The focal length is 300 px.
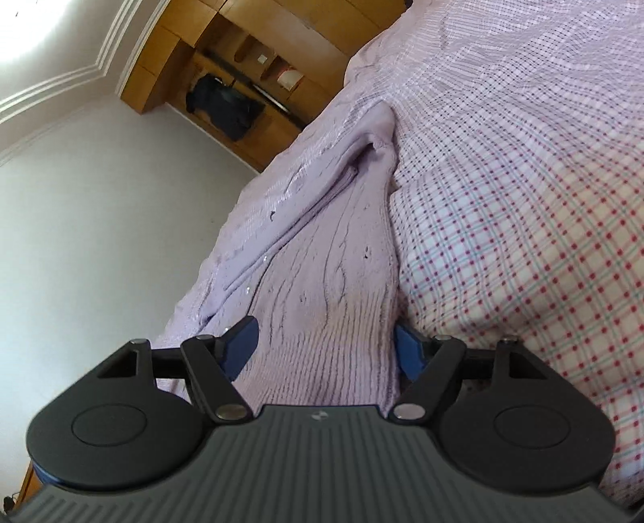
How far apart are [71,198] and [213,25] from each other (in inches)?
93.88

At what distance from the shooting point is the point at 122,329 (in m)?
1.870

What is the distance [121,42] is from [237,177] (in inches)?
96.67

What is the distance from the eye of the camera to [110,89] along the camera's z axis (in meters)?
2.712

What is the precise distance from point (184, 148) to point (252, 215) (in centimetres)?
319.6

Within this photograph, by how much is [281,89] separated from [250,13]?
1.072m

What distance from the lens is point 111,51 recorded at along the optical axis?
2162 mm

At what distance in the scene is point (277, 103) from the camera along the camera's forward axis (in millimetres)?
3272

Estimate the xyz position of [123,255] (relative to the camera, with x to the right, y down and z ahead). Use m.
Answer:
(-1.739, -0.002, 2.180)

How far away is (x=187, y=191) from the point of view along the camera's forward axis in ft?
10.167

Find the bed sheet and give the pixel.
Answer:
(523, 200)

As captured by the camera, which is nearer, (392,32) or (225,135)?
(392,32)

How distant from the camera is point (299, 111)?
3.117 metres

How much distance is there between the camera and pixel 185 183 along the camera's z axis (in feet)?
10.305

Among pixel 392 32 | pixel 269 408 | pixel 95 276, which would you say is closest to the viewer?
pixel 269 408

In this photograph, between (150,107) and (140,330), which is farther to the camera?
(150,107)

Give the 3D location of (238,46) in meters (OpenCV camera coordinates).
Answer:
(-1.027, -2.526, 2.862)

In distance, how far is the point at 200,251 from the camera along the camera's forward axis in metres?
2.834
